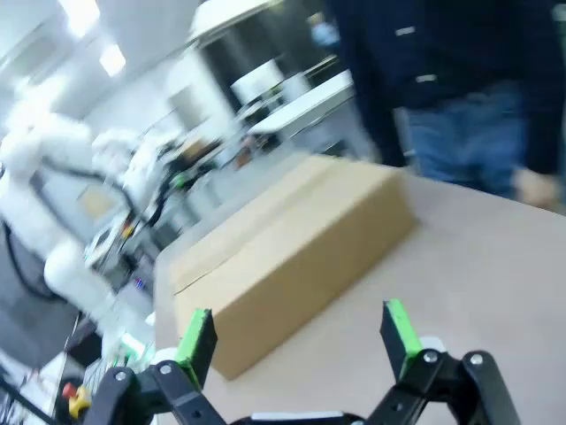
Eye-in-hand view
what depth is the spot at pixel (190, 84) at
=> Somewhere near 499.5 cm.
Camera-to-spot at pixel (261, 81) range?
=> Roughly 502.3 cm from the viewpoint.
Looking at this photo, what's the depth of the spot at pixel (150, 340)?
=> Looks like 82.5 cm.
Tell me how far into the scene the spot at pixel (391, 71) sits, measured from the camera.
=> Its depth is about 54.2 cm.
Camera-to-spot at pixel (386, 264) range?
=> 42.5 cm or so.
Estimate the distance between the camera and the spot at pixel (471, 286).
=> It's 31.6 cm away.
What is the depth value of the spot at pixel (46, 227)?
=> I'd say 70.3 cm.
